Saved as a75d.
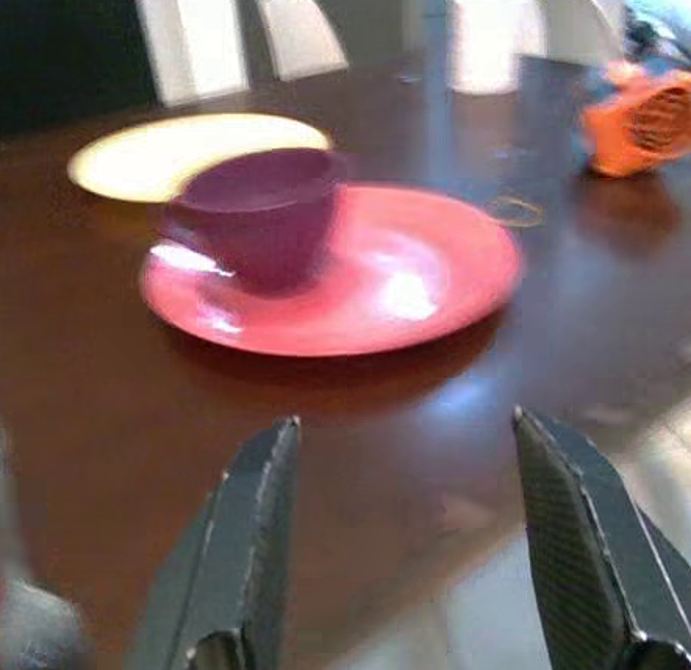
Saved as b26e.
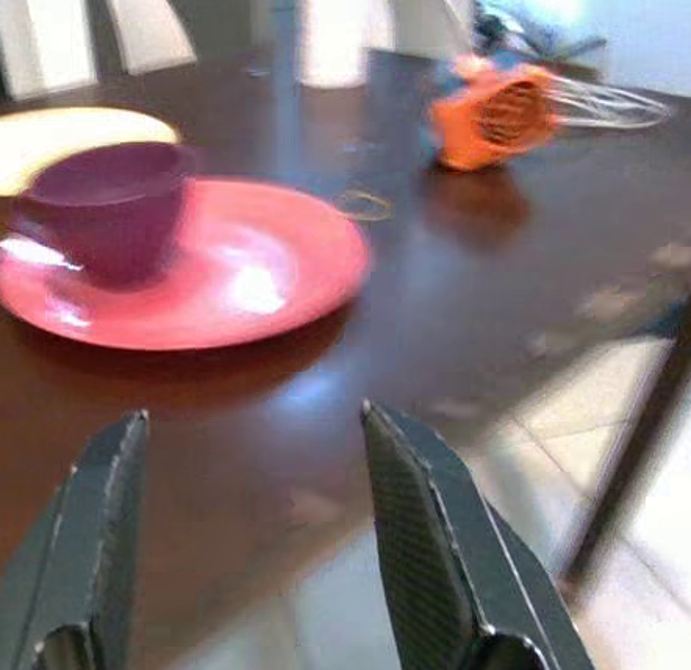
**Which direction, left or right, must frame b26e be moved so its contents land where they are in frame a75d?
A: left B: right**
B

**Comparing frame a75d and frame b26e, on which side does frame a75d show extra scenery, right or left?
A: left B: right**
A

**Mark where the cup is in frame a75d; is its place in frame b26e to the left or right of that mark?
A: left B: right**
A

